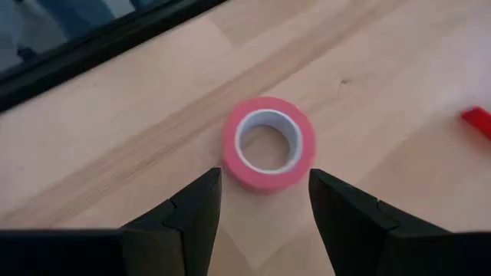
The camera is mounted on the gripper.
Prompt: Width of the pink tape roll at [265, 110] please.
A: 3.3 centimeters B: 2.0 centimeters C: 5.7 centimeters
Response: C

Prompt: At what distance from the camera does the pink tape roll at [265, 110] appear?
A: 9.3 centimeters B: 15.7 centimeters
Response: B

